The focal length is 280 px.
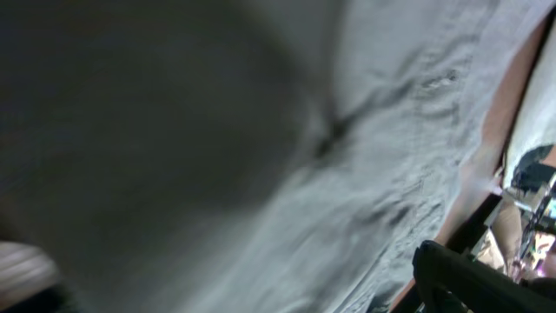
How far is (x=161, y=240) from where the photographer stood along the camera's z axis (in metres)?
0.089

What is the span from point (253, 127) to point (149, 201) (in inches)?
1.58

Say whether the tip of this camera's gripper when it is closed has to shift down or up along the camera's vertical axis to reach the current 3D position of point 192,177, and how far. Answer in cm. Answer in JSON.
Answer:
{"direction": "up", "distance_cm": 2.7}

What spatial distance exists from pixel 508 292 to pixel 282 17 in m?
0.095

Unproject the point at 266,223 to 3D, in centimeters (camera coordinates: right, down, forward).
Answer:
(-0.6, 2.9, 12.1)

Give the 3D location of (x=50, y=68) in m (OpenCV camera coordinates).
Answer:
(-0.049, -0.019, 0.060)

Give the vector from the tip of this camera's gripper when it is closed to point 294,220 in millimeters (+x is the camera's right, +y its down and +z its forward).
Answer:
(8, -4, 39)

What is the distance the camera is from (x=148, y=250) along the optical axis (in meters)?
0.088

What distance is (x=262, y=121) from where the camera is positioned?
3.93 inches

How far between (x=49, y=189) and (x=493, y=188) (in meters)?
0.652

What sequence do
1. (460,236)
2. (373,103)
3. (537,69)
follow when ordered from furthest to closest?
1. (460,236)
2. (537,69)
3. (373,103)

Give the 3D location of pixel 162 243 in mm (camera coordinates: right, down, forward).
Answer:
(-38, 27, 90)

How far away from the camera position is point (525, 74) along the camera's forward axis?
0.358 metres

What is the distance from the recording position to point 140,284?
0.090 meters

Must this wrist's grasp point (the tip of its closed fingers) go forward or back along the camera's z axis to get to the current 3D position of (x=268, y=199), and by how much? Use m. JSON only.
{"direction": "forward", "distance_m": 0.021}

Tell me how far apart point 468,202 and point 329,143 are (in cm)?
39.9

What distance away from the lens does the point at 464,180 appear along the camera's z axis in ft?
1.144

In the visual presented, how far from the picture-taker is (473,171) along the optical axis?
36.8 cm

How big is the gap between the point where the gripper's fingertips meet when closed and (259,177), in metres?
0.030

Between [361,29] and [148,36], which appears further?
[361,29]

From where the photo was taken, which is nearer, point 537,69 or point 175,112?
point 175,112

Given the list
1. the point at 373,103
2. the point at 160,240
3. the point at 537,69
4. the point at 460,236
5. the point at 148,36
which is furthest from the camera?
the point at 460,236

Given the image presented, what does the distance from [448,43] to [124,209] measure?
0.198 metres

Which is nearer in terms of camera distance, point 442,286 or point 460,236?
point 442,286

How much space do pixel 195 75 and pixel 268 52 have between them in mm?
26

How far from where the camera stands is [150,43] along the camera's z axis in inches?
2.72

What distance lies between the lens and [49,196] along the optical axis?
0.066m
